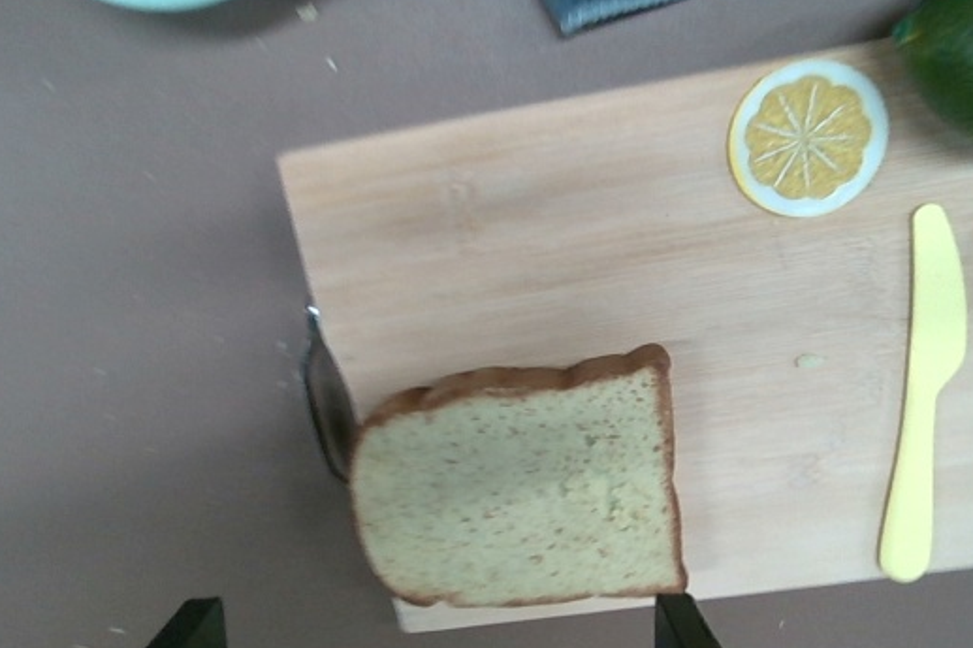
> After a horizontal flip of the picture, would the lemon slice @ (806,136) sit further to the right or left than the metal handle @ (320,404)?
Left
> Suppose the picture is spun 180°: on which side of the lemon slice @ (806,136) does the metal handle @ (320,404) land, left or right?
Right
> If the image is revealed gradually from the bottom up, which of the lemon slice @ (806,136) or the metal handle @ (320,404) appears last?
The lemon slice
